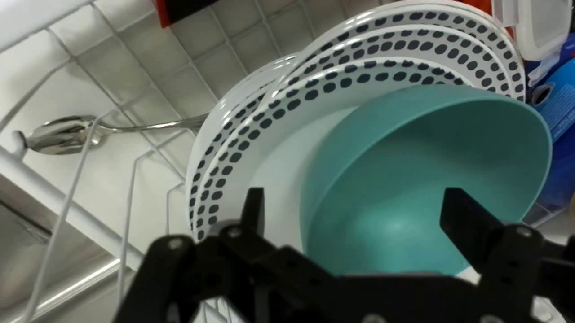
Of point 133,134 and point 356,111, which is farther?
point 133,134

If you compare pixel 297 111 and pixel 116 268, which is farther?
pixel 116 268

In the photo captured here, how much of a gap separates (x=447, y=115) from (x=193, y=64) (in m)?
0.200

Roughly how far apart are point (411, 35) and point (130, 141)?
24.1cm

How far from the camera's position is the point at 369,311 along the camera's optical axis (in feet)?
0.239

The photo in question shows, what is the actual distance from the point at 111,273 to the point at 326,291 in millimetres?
518

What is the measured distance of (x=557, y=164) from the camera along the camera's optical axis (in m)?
0.321

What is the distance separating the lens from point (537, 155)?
218mm

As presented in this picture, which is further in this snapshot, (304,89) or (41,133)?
(41,133)

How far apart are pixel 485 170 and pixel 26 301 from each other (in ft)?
2.106

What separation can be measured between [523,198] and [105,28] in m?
0.326

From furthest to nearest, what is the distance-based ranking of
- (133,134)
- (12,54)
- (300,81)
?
(133,134) > (12,54) > (300,81)

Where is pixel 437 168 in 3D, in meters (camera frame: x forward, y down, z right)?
(0.266, 0.004, 0.118)

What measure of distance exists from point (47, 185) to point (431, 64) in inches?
9.58

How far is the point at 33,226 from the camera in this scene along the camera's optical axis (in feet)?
1.461

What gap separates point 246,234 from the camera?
114 millimetres

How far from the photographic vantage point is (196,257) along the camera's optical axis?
0.359 feet

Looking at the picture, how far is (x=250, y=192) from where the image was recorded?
0.489ft

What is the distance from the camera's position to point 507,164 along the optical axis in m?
0.236

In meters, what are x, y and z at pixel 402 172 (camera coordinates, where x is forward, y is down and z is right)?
(0.271, 0.008, 0.092)

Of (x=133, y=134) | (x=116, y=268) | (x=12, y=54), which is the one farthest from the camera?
(x=116, y=268)

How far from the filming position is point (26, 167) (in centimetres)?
18.1

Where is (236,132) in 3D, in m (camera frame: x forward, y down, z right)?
(0.205, -0.019, -0.033)
